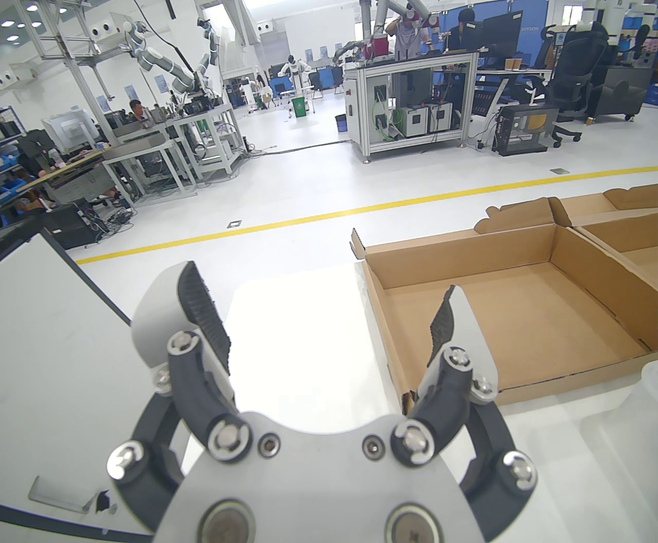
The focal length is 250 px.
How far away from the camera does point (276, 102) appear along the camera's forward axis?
6.66m

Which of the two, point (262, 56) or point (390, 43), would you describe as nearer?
point (390, 43)

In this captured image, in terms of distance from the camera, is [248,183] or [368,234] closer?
[368,234]

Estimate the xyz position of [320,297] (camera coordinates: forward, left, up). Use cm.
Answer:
(42.2, 0.1, -3.8)

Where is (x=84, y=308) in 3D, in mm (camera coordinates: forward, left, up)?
(415, 421, -59)

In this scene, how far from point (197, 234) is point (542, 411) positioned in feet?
8.17

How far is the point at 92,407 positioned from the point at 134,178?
4.01 meters

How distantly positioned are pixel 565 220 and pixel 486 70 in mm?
3255

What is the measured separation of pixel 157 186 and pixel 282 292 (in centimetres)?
412.5

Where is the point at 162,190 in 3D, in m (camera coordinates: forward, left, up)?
(3.417, 2.254, 1.209)

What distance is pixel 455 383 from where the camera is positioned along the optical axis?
2.93 inches

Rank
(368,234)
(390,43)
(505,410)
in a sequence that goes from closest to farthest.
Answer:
(505,410) → (368,234) → (390,43)

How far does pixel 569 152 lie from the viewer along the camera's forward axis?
7.451 ft

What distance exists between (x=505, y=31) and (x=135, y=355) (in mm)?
3822

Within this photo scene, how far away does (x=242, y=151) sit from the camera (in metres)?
3.80

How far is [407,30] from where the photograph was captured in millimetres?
2287

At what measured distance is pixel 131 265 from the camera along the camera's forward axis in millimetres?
2022

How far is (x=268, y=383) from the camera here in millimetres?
318

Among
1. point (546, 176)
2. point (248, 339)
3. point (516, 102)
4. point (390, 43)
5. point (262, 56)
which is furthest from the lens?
point (262, 56)

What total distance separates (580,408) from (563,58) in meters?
3.71

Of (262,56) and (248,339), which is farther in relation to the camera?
(262,56)

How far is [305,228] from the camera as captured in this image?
200.4 cm

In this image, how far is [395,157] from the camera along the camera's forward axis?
286.8 centimetres
